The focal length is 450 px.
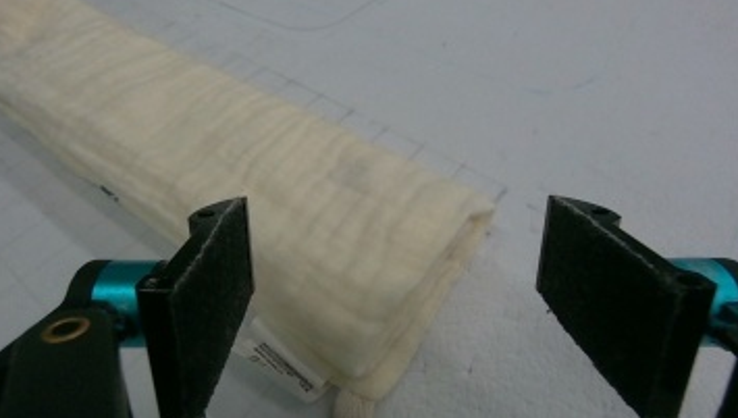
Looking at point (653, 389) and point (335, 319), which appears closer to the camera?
point (653, 389)

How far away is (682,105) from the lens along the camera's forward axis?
21.0cm

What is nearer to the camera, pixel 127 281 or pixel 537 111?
pixel 127 281

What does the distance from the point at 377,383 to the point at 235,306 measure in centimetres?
6.0

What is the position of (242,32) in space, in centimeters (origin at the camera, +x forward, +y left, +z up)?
(25.4, 7.2, 10.1)

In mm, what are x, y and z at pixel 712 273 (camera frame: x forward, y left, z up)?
(78, -57, -11)

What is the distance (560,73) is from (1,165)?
263 mm

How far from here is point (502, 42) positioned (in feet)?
0.795

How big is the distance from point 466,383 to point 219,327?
8.3 cm

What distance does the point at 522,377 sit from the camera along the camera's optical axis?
136 mm

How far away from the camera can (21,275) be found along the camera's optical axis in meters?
0.157

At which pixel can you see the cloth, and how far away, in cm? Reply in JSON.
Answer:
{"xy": [219, 157], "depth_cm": 15.8}

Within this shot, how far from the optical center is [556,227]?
0.098 m

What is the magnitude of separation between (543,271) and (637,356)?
0.033 metres

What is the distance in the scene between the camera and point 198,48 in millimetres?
244

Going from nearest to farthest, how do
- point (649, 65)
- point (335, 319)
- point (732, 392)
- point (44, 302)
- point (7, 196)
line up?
point (732, 392), point (335, 319), point (44, 302), point (7, 196), point (649, 65)

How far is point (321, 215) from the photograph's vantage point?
13.9 cm

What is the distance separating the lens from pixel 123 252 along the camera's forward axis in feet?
0.535
